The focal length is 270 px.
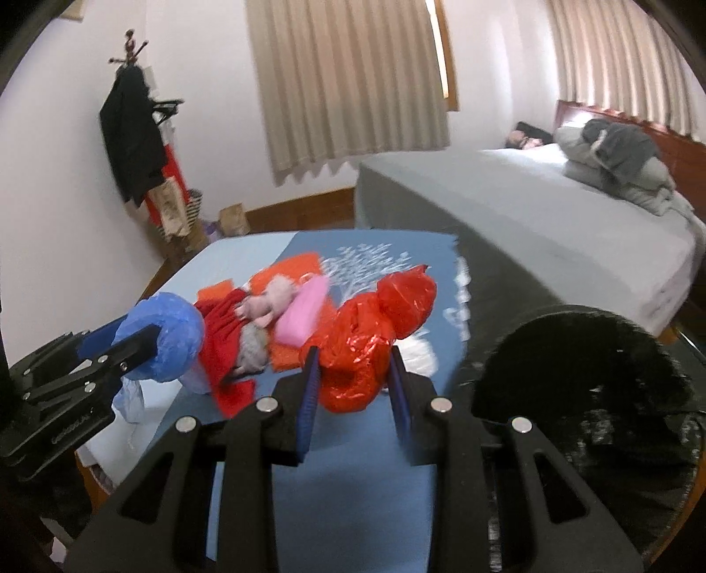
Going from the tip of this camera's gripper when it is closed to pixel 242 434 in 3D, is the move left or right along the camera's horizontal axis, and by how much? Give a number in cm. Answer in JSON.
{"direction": "left", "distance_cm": 3.2}

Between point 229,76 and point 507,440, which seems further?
point 229,76

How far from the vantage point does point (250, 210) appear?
210.6cm

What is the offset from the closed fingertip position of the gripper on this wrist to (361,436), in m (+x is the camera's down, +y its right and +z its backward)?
(0.091, 0.004, -0.081)

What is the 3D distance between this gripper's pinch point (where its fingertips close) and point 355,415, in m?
0.127

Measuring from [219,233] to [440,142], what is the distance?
2.055 meters

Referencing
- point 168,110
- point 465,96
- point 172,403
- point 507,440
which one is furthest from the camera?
point 465,96

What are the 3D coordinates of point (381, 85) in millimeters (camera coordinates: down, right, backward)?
(-1621, 209, -1695)

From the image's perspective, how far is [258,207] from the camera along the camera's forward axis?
2.127 meters

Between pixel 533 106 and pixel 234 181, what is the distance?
121.58 inches

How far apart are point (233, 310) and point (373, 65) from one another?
2.220m

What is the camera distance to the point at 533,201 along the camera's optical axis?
0.740 m

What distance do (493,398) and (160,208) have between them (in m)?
1.597

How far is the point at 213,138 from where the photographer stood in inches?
66.47

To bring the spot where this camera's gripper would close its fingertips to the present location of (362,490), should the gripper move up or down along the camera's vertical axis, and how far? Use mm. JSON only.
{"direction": "down", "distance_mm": 121}

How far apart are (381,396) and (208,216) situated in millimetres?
2330

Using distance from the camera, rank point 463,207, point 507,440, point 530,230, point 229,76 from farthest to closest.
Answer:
point 229,76, point 463,207, point 530,230, point 507,440

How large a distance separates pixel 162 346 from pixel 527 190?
1.132 metres

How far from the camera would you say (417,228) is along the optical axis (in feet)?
3.383

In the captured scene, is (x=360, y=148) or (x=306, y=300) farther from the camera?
(x=360, y=148)

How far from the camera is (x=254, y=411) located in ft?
0.236

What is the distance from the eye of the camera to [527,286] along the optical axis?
1.617 ft

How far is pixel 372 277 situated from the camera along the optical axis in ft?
1.340

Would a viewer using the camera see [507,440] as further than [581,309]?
No

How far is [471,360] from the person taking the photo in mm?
235

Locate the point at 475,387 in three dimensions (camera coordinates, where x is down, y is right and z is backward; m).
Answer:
(0.086, 0.106, -0.211)

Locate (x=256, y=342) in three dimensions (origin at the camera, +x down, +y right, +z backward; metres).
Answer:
(0.057, -0.104, -0.268)
